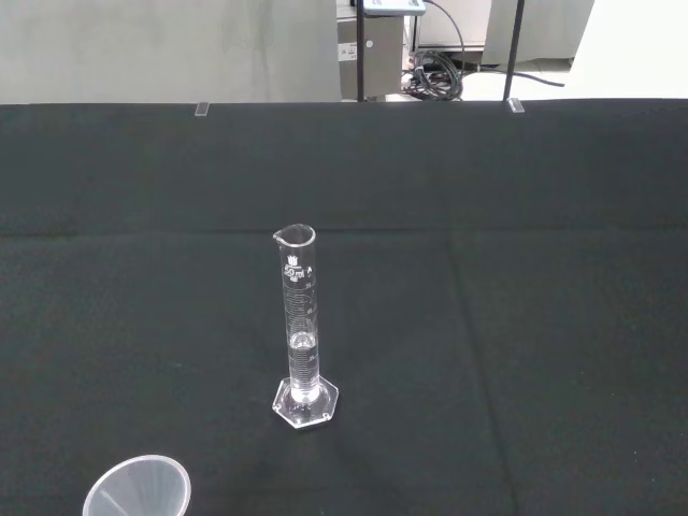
Camera-to-surface at 559,474 range? Use a full sentence. Answer: Measured from the camera, the surface at 559,474 is 21.9 inches away.
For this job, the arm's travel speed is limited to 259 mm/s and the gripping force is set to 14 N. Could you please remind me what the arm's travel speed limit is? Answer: The arm's travel speed is limited to 259 mm/s.
Could you estimate how far the cylinder at pixel 299,323 is from the camera? Use a full sentence. Answer: The cylinder at pixel 299,323 lies at roughly 20.8 inches from the camera.
Which of the surface at 615,232 and the surface at 116,69 is at the greater distance from the camera? Use a full sentence. Answer: Of the surface at 615,232 and the surface at 116,69, the one farther from the camera is the surface at 116,69.
Estimate the camera's range to the surface at 391,360. Use a full sentence. Answer: From the lens, the surface at 391,360 is about 25.4 inches away.
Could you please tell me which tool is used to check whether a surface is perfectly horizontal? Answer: A spirit level.
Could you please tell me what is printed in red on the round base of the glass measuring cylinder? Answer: The cylinder's base is actually hexagonal rather than round, and the visible markings on the glass are white, not red.
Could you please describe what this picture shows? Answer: A clear graduated cylinder holding some clear liquid stands on a black cloth, with a translucent, round-rimmed container partly visible at the bottom left and some cables and equipment in the background.
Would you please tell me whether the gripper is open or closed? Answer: I can't tell whether the gripper is open or closed, because no fingers or jaws are clearly visible in the photo.
